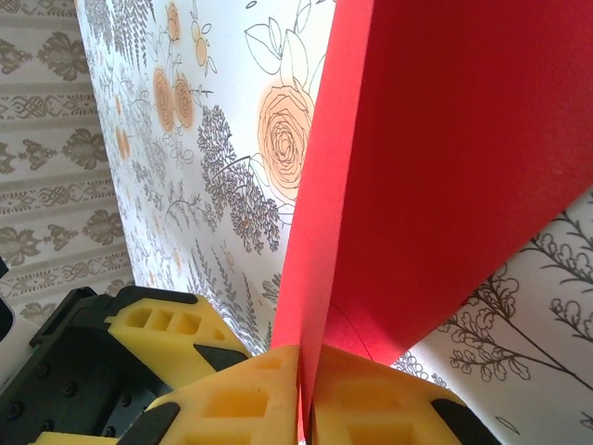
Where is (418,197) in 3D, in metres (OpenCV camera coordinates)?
(0.025, -0.005, 0.077)

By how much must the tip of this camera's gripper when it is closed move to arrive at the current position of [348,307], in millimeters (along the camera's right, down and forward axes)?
(12, -13, 3)

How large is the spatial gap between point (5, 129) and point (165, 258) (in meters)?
0.403

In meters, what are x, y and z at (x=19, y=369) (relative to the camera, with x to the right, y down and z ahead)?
(-0.118, 0.062, 0.151)

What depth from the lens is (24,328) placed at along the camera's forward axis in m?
0.155

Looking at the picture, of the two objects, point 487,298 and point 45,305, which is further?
point 45,305

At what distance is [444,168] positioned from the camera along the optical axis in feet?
0.236

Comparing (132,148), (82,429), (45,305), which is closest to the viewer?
(82,429)

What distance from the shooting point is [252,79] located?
0.435 feet

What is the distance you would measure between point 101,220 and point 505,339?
703 millimetres

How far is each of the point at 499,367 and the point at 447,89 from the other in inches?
2.27

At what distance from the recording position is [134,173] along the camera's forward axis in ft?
1.242

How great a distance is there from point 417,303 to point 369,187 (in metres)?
0.030

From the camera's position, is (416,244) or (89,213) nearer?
(416,244)

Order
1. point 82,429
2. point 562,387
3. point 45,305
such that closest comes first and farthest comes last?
point 562,387, point 82,429, point 45,305

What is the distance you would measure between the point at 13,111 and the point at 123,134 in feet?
0.967

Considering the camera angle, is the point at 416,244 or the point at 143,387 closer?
the point at 416,244

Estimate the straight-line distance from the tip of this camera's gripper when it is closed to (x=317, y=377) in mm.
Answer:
22

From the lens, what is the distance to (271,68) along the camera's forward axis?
0.121 meters

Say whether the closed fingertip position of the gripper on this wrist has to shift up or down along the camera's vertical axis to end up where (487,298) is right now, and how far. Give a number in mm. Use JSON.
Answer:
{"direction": "up", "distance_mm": 20}

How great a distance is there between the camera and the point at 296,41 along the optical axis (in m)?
0.107

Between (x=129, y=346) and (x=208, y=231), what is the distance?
79mm

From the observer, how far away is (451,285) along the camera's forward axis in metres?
0.079

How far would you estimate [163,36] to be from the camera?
8.03 inches

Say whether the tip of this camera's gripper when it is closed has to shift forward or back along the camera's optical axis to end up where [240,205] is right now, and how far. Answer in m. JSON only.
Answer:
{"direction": "forward", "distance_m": 0.075}

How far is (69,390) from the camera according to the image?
0.155 metres

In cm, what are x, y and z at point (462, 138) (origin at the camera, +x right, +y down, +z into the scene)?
(3.1, -1.6, 6.8)
